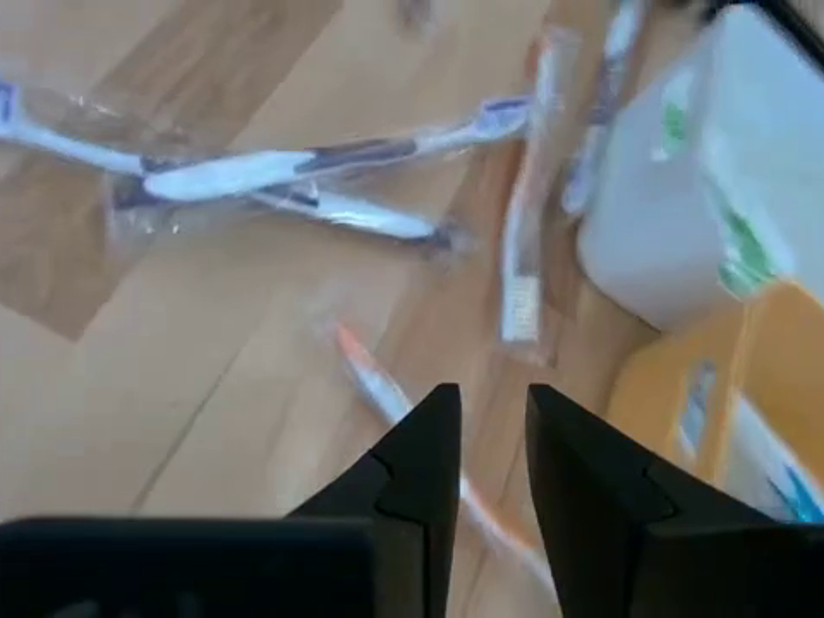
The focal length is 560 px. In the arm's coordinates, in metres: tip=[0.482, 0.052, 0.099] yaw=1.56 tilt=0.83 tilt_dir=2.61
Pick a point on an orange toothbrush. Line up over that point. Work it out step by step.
Orange toothbrush: pixel (380, 387)
Where the gripper would land: (326, 448)
Error right in the image: about 0.018 m
Error up in the image: about 0.023 m
Image right, in the arm's axes = (cos(yaw), sin(yaw)) = (cos(1.56), sin(1.56)) = (0.011, 1.000)
Image up, in the arm's axes = (-sin(yaw), cos(yaw)) = (-1.000, 0.011)
Move = error right * image right + error up * image up = 0.018 * (0.011, 1.000) + 0.023 * (-1.000, 0.011) = (-0.023, 0.018) m
New position = tip + move = (0.482, 0.052) + (-0.023, 0.018) = (0.459, 0.070) m
Length of the move = sqrt((-0.023)^2 + 0.018^2) = 0.029 m
Lined up before moving (within 0.02 m)? 0.029 >= 0.02, so no
